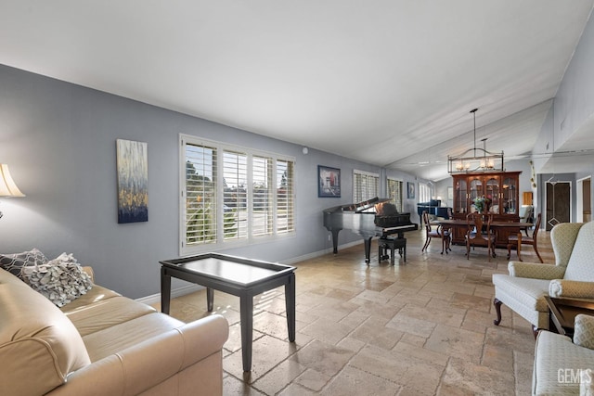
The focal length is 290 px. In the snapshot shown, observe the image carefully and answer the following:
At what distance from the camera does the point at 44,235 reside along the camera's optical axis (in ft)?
8.69

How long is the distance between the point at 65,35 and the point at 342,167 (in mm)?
5911

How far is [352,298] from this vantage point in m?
3.65

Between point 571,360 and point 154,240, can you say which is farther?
point 154,240

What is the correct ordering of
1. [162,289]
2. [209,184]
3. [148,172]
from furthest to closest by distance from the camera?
[209,184] → [148,172] → [162,289]

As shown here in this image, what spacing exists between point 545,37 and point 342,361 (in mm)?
4478

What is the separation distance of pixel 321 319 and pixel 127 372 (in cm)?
217

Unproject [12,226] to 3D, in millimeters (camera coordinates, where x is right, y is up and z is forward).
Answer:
(-2478, -251, 2500)

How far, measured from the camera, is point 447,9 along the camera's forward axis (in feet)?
8.66

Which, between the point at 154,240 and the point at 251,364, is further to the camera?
the point at 154,240

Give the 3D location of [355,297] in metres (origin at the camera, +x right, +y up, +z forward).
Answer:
(0.74, -1.28, 3.69)

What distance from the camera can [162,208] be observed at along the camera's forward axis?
3562 mm

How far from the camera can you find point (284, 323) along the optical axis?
115 inches

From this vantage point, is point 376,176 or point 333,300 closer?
point 333,300

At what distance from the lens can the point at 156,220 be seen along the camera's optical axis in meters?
3.50

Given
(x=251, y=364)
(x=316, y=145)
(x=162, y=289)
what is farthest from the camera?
(x=316, y=145)

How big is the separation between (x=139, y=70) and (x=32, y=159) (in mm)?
1254

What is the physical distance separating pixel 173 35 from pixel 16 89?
4.92 ft

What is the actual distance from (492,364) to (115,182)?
12.7ft

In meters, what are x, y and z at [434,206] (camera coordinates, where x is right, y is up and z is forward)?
(6.32, -0.38, 13.16)

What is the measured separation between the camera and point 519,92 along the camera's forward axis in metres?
5.29

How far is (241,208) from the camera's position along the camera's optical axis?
4578mm

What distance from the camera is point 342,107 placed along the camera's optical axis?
4.41 m
